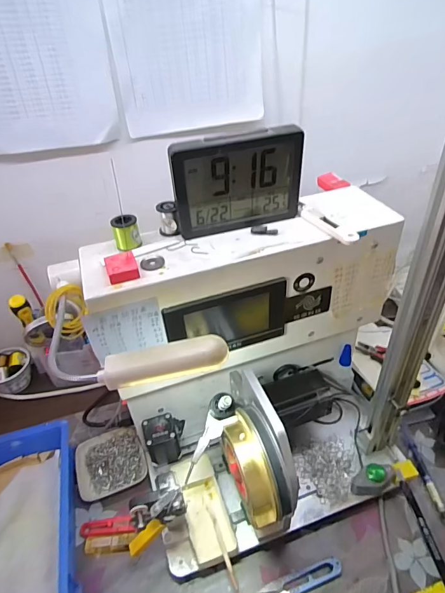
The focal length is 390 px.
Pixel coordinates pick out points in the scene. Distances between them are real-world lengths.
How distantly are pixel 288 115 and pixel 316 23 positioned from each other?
12.6cm

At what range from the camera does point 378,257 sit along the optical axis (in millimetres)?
455

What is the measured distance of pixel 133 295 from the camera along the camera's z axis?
380 millimetres

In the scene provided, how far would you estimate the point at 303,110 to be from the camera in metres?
0.643

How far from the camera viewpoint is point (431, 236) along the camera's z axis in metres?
0.347

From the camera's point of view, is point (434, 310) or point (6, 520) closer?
point (434, 310)

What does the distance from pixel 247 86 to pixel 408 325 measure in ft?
1.380

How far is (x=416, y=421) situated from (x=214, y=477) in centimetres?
33.0

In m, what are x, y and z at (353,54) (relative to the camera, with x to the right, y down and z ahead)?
(0.207, -0.383, 0.630)

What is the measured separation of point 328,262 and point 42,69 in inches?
17.30

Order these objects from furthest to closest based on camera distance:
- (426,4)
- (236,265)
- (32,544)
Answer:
1. (426,4)
2. (32,544)
3. (236,265)

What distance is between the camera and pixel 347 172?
73.4cm

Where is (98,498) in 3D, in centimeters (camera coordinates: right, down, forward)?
(-17.9, 29.1, 56.1)

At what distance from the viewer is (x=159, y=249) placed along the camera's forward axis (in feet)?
1.390

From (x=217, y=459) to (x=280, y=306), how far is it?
0.266 meters

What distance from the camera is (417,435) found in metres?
0.604

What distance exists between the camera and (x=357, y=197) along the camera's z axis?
0.480 meters

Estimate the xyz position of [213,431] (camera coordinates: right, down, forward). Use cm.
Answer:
(-1.0, 15.1, 43.7)

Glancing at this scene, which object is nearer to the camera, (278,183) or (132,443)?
(278,183)

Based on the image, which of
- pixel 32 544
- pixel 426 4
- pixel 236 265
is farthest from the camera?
pixel 426 4

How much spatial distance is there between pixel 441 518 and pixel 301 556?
19.0 cm

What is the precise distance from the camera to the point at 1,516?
0.542 metres

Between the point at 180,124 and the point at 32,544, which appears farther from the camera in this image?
the point at 180,124
